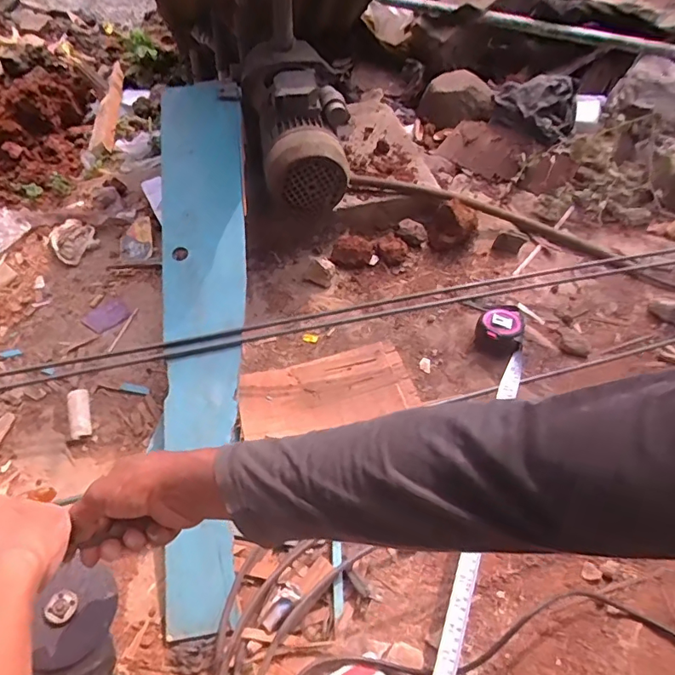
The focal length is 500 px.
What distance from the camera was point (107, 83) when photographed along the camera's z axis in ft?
4.355

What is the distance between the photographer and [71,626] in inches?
19.14

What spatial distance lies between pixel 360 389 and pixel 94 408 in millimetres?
391

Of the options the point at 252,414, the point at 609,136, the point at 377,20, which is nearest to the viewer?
the point at 252,414

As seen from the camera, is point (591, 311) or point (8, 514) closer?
point (8, 514)

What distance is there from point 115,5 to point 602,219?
4.842 feet

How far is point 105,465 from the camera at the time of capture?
0.680m

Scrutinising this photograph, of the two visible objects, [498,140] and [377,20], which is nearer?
[498,140]

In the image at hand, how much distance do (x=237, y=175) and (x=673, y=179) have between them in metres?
0.792

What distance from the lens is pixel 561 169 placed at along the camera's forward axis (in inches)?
38.34

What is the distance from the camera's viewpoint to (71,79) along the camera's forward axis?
123.2 cm

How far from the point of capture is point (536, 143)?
3.232 feet

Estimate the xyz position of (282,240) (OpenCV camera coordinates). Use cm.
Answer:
(-9.9, -17.4, 89.3)

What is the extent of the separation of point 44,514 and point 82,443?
1.103 ft

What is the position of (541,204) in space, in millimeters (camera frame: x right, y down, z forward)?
(392, -255, 955)

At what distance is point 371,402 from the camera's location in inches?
28.32

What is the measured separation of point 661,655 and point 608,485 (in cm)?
44.9

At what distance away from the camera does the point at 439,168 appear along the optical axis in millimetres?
1018

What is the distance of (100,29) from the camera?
1.433 m

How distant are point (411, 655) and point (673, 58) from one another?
1212 mm

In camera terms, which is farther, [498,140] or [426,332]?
[498,140]

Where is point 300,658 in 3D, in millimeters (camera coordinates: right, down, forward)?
(-39, 344, 533)

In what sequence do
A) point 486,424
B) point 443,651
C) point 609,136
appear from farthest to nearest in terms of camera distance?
point 609,136 > point 443,651 > point 486,424
